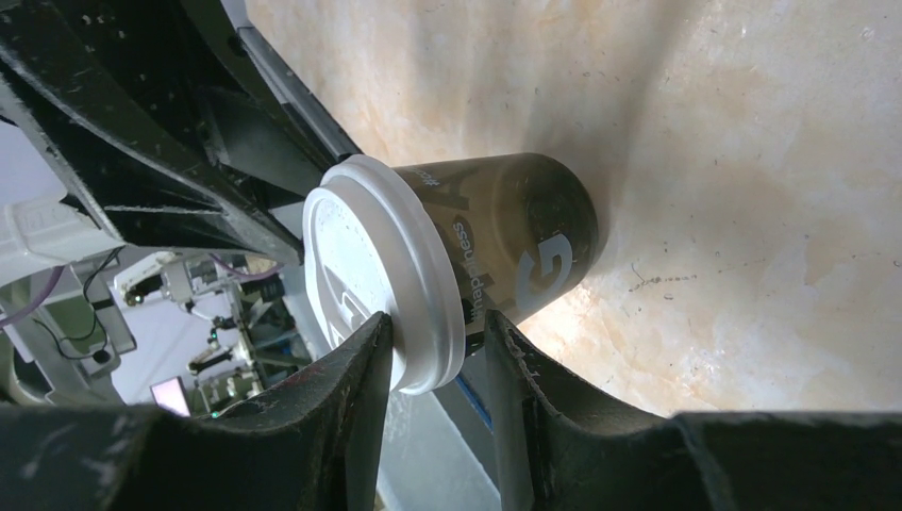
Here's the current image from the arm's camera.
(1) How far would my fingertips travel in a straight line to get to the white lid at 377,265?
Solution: 2.8cm
